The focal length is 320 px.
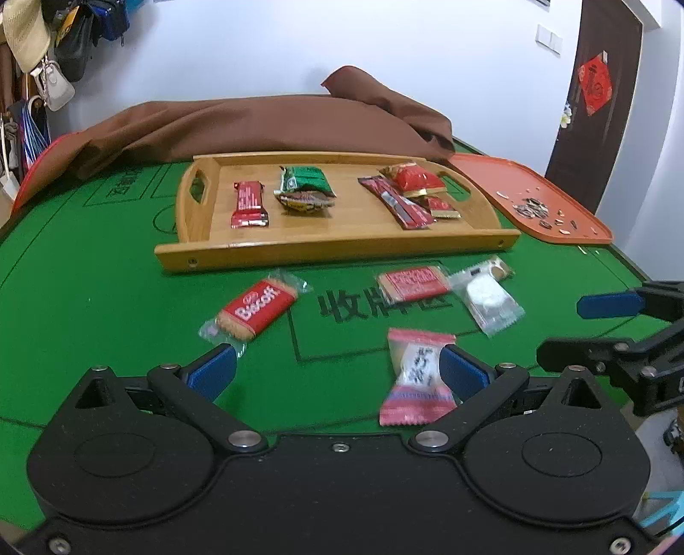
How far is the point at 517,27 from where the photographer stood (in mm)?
868

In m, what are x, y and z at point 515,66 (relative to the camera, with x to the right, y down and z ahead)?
(0.731, -0.846, 0.985)

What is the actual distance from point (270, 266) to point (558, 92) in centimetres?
159.5

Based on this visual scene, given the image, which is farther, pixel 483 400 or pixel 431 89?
pixel 431 89

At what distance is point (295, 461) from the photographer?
0.175 ft

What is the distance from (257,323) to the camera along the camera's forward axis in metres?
0.212

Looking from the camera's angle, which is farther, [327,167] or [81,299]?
[327,167]

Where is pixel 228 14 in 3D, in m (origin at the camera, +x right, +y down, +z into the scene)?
(-0.348, -0.786, 0.704)

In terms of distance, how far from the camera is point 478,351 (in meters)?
0.221

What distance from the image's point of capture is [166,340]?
19.6cm

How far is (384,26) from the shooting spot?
834 mm

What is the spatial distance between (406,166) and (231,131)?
29.2 centimetres

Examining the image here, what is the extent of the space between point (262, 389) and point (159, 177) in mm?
391

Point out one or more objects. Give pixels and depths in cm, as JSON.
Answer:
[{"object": "green counter", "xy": [86, 265], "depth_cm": 24.3}]

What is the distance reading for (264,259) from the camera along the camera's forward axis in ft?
0.869

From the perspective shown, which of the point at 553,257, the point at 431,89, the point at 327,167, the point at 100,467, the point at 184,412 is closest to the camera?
the point at 100,467

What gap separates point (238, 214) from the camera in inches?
12.04
